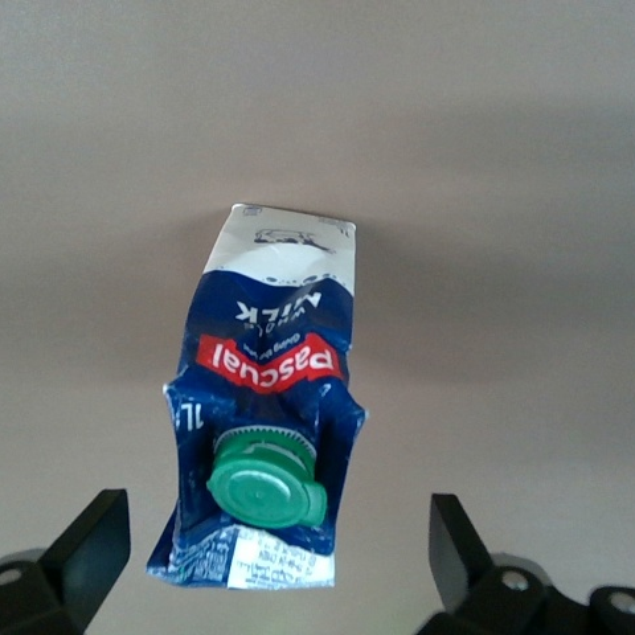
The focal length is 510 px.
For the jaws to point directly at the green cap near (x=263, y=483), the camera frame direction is up.
